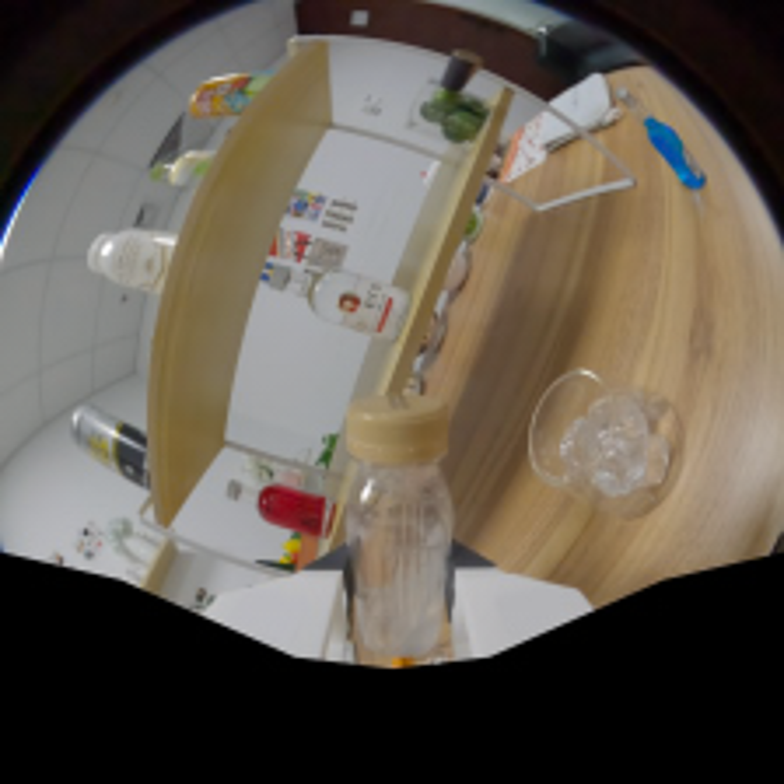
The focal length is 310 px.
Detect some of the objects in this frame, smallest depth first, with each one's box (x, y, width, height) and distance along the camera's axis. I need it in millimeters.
1. clear glass bowl: [528, 368, 154, 150], 114 mm
2. white bottle: [262, 262, 148, 78], 188 mm
3. wooden shelf: [147, 42, 367, 486], 200 mm
4. red bottle: [228, 480, 108, 56], 236 mm

